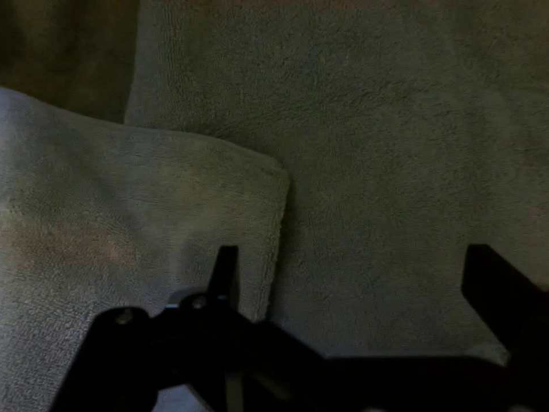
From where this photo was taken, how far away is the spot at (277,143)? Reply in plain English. Somewhere near 27.6 cm.
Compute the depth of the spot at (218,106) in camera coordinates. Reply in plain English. Estimated at 28.3 cm.
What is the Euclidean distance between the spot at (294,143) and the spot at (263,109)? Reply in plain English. The distance is about 3.1 cm.
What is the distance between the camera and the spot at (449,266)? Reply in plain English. Close to 25.6 cm.
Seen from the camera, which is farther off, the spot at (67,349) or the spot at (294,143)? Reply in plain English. The spot at (294,143), I'd say.
